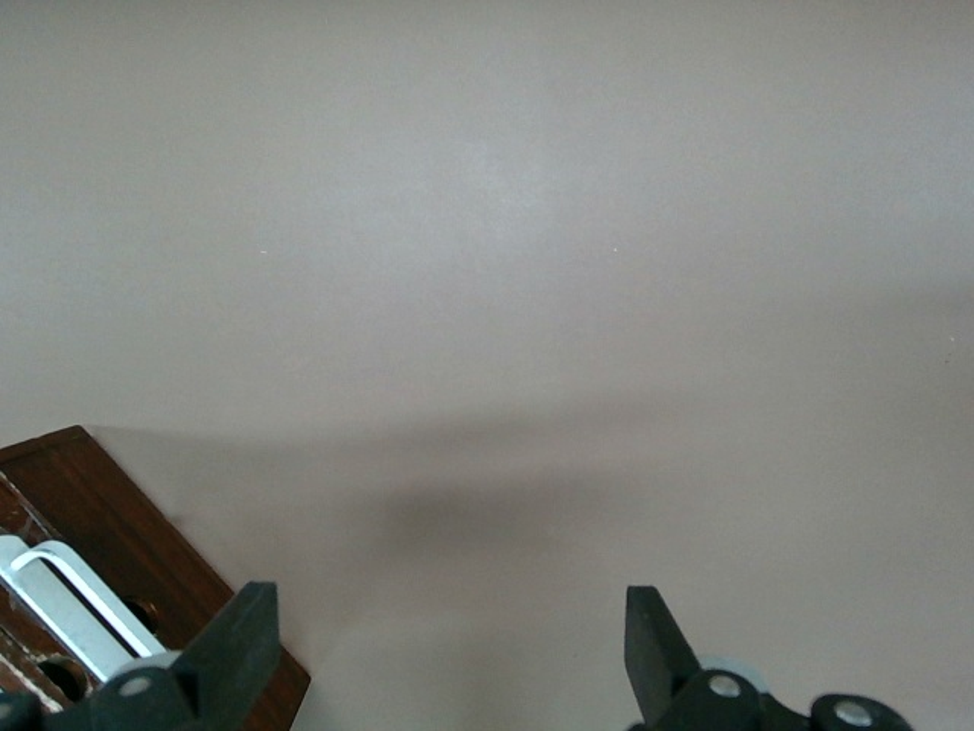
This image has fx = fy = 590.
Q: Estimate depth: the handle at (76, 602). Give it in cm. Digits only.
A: 44.0
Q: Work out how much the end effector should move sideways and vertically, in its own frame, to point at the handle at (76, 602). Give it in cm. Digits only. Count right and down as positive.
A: (-29.7, 16.3)
